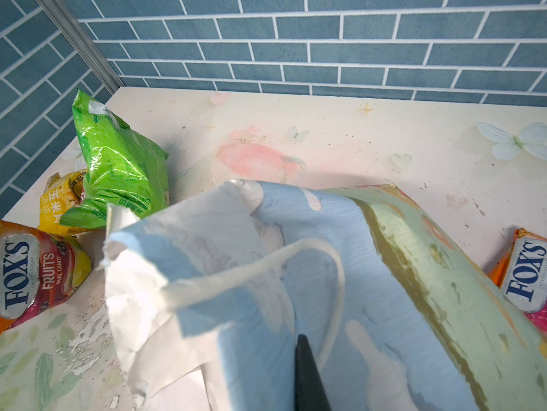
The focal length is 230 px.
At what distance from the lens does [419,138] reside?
0.402m

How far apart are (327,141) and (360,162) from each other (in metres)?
0.077

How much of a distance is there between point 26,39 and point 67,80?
0.086m

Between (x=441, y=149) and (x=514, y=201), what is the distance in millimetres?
125

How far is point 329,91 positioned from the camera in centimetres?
51.6

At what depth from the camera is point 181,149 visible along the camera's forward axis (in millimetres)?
500

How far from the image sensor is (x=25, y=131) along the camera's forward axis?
545 mm

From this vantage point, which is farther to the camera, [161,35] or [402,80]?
[161,35]

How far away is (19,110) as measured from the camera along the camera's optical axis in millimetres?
533

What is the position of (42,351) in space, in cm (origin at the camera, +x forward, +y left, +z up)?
(33.5, 31.8, -18.9)

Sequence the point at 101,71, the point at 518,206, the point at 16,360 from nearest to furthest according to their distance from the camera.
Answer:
the point at 518,206
the point at 16,360
the point at 101,71

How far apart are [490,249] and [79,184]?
651 millimetres

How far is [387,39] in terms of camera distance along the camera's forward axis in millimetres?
406

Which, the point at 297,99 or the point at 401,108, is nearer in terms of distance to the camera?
the point at 401,108

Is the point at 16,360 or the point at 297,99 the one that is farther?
the point at 297,99

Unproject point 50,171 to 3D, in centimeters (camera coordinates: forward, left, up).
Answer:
(53.9, 48.4, 6.8)

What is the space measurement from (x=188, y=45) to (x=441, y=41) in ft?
1.674

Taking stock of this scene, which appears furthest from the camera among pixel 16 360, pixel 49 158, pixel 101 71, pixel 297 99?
pixel 101 71

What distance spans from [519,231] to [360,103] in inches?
13.06

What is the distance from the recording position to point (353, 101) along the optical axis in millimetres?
481

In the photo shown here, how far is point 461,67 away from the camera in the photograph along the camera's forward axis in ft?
1.311

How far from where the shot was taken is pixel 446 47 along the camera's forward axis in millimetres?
386

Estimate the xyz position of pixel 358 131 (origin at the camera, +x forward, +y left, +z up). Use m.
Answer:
(0.437, -0.165, 0.132)
